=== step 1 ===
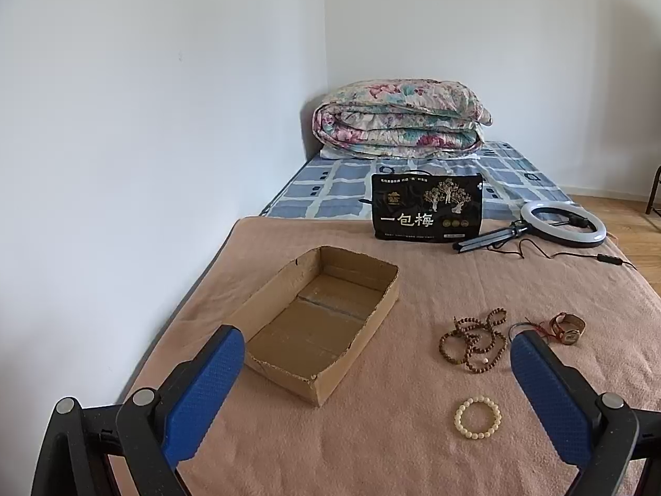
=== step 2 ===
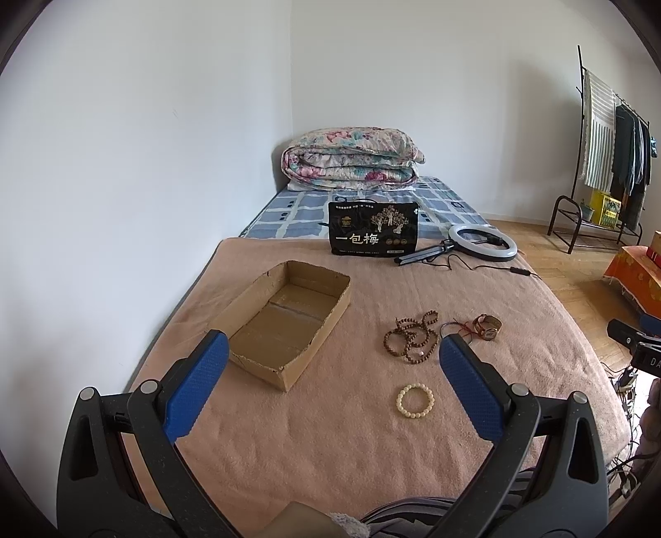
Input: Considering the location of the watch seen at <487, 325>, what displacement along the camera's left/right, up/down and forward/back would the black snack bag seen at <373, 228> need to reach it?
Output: Right by 21.4 centimetres, down by 22.0 centimetres, back by 21.4 centimetres
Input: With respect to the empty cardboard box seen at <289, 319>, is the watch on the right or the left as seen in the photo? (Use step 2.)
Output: Right
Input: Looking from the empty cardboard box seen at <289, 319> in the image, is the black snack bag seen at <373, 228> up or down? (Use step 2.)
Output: Up
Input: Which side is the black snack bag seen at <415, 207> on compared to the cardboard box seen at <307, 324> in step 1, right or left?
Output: Right
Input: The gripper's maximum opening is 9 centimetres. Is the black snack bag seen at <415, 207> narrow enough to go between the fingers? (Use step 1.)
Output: No
